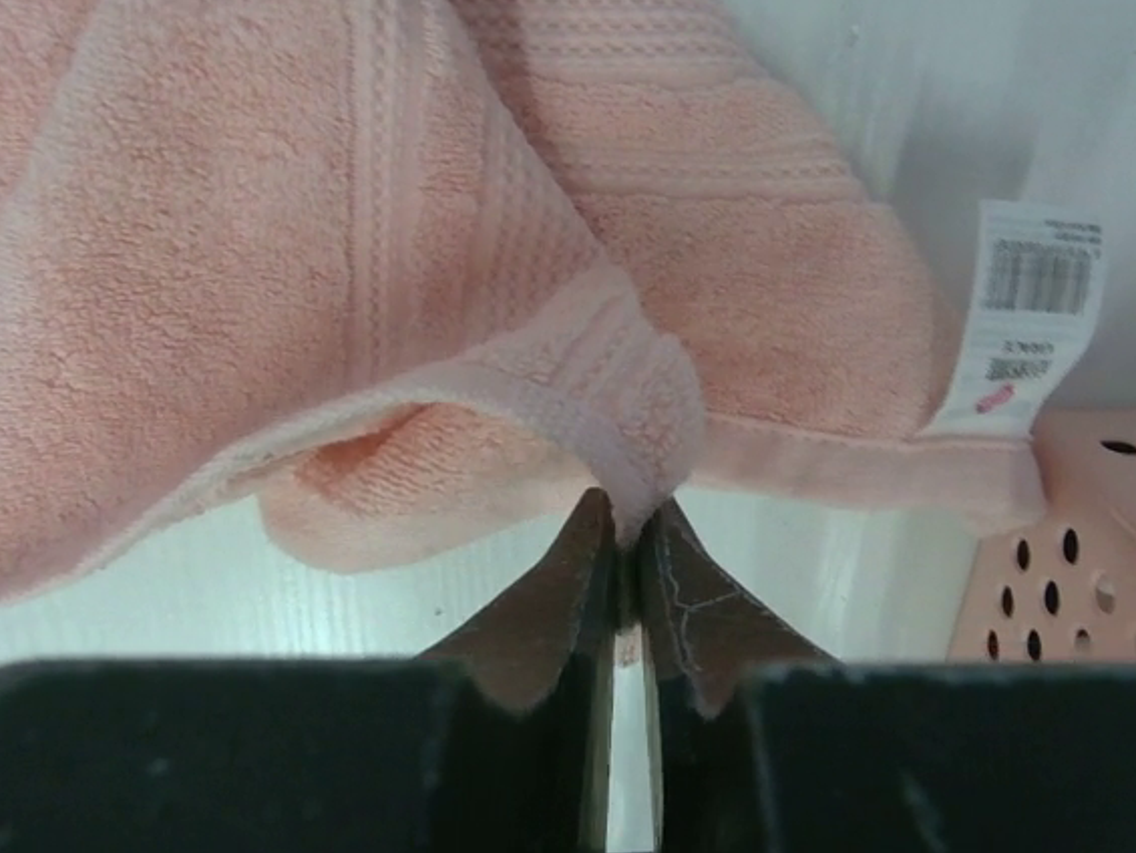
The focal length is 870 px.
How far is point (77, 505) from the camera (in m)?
0.18
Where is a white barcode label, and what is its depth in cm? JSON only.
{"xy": [1038, 242], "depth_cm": 16.6}
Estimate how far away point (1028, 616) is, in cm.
20.4
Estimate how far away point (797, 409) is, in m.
0.18
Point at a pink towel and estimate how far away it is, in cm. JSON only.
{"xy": [246, 182], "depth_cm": 15.7}
